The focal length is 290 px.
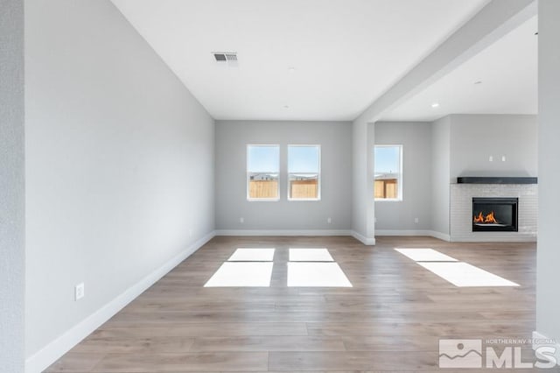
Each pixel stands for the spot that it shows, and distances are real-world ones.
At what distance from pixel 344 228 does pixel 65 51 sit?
20.9ft

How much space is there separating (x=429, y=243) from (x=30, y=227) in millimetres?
6456

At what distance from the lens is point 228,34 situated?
124 inches

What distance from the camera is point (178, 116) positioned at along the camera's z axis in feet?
14.9

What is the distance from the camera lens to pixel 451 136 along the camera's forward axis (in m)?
6.57

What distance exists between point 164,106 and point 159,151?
64 cm

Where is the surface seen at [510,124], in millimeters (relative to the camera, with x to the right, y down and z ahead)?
(5148, -1377, 6582)

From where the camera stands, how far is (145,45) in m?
3.30

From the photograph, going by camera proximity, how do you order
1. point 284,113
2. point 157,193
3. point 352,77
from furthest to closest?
point 284,113 > point 352,77 > point 157,193

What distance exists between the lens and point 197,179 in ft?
18.2

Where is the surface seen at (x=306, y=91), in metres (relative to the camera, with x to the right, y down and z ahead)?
(0.46, -1.62, 5.04)

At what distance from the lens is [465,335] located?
231 centimetres

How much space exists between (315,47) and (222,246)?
157 inches

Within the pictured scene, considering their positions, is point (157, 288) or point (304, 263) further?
point (304, 263)

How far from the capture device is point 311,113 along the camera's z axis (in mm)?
6520

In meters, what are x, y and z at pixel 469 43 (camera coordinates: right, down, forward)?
(1.83, -1.38, 2.85)

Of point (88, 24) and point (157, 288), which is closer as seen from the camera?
point (88, 24)

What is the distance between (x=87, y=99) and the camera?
2301mm

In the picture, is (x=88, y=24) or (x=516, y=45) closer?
(x=88, y=24)

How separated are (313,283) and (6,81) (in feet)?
10.9

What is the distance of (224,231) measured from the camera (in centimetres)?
718

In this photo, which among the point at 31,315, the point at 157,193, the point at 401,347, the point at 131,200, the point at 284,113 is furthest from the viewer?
the point at 284,113

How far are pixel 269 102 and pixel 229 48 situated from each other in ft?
7.29
